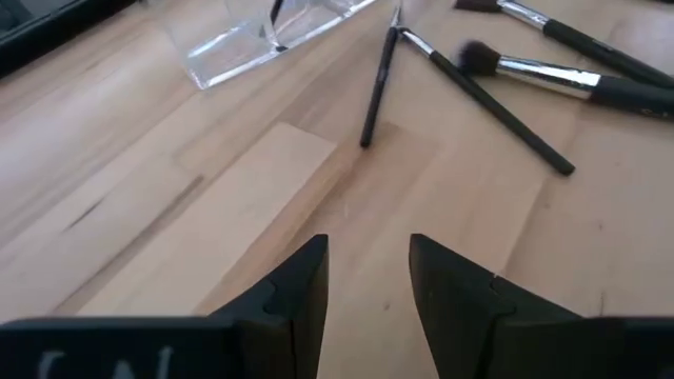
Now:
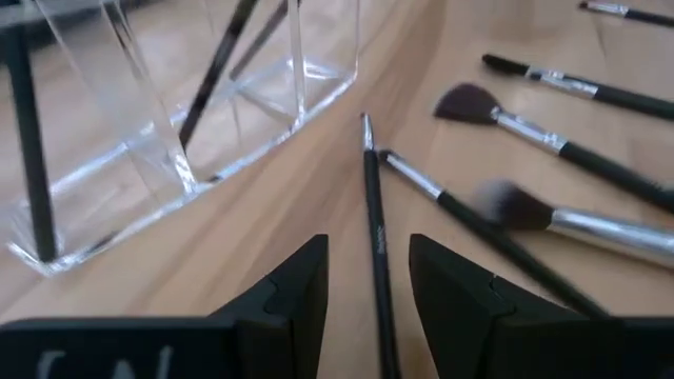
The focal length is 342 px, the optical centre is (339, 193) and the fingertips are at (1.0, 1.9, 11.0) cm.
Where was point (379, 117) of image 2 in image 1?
[409, 9]
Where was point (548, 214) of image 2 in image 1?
[495, 58]
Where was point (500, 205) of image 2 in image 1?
[461, 52]
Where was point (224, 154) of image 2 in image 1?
[293, 33]
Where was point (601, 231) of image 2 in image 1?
[534, 71]
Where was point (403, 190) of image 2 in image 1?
[410, 52]
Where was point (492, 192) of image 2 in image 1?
[459, 44]
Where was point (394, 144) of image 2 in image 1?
[414, 27]
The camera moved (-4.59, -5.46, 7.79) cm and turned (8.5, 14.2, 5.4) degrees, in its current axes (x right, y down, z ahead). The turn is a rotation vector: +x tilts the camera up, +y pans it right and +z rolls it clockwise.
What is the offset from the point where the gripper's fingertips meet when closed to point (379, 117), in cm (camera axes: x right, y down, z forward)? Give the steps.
Match in image 1: (409, 9)
Lens distortion: small
Corrected for the turn = (409, 9) rotated by (-8.5, -14.2, -5.4) degrees = (308, 71)
Disparity in x = 308 - 379 = -71 px
Pixels from centre = 308 - 339 = -31 px
Depth = (focal length × move right - pixels from centre × move ahead) / disparity = (342 × (-4.59) - (-31) × 7.79) / (-71) = (-1569.78 - (-241.49)) / (-71) = -1328.29 / (-71) = 18.7 cm
Right of the camera = (x - centre x) × depth / focal length = (379 - 339) × 18.7 / 342 = 2.2 cm
Down from the camera = (y - centre y) × depth / focal length = (117 - 193) × 18.7 / 342 = -4.2 cm
Offset = (right, down, depth) - fingertips = (2.2, -4.2, 18.7) - (1.0, 1.9, 11.0) = (1.2, -6.1, 7.7) cm
Between the fingers? no
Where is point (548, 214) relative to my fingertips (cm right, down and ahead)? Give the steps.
Match in image 1: (495, 58)
Lens distortion: small
Corrected for the turn = (495, 58) rotated by (-8.5, -14.2, -5.4) degrees = (387, 113)
Disparity in x = 387 - 548 = -161 px
Pixels from centre = 387 - 339 = 48 px
Depth = (focal length × move right - pixels from centre × move ahead) / disparity = (342 × (-4.59) - 48 × 7.79) / (-161) = (-1569.78 - 373.92) / (-161) = -1943.7 / (-161) = 12.1 cm
Right of the camera = (x - centre x) × depth / focal length = (548 - 339) × 12.1 / 342 = 7.4 cm
Down from the camera = (y - centre y) × depth / focal length = (214 - 193) × 12.1 / 342 = 0.7 cm
Offset = (right, down, depth) - fingertips = (7.4, 0.7, 12.1) - (1.0, 1.9, 11.0) = (6.4, -1.2, 1.1) cm
Between the fingers? no
